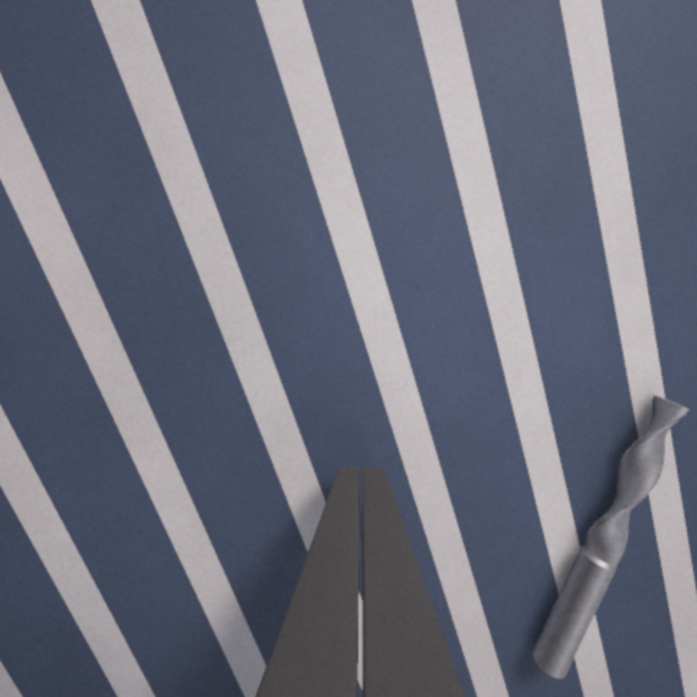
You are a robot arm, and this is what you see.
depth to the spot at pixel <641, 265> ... 9.2 centimetres.
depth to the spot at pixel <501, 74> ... 8.1 centimetres.
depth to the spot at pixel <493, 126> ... 8.3 centimetres.
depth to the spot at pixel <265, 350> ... 9.1 centimetres.
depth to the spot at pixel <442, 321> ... 9.2 centimetres.
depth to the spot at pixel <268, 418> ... 9.5 centimetres.
